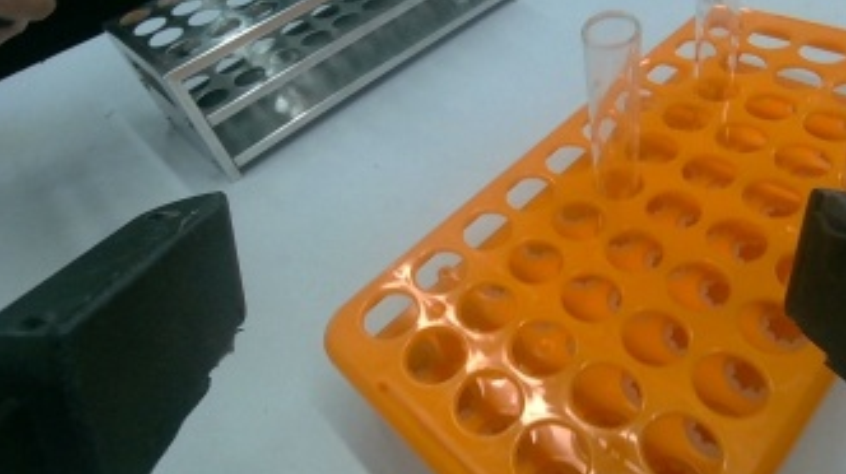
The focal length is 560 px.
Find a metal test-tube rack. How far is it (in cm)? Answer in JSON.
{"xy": [261, 42], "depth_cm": 31.5}
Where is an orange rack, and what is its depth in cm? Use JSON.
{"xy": [574, 347], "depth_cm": 15.8}
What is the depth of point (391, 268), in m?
0.190
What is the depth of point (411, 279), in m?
0.185
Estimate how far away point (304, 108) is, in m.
0.331
